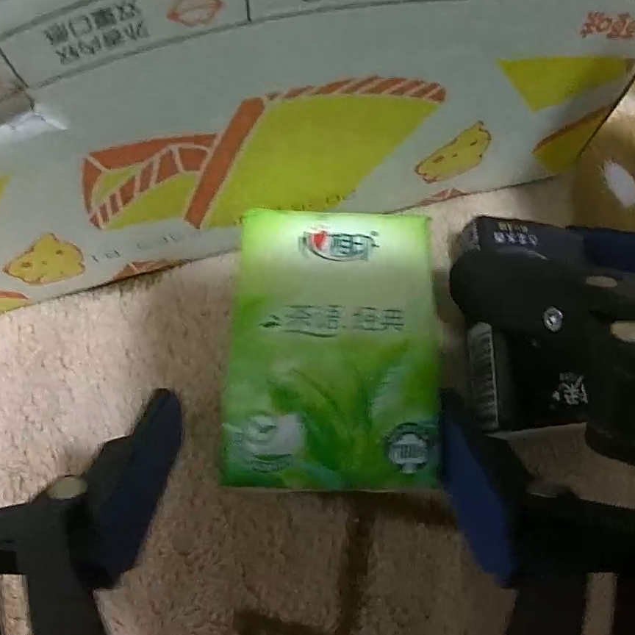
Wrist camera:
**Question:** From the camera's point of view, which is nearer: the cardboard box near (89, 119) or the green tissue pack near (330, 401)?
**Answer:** the cardboard box

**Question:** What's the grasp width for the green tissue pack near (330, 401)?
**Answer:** 2 inches

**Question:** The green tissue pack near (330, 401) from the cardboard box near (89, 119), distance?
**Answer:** 3 inches

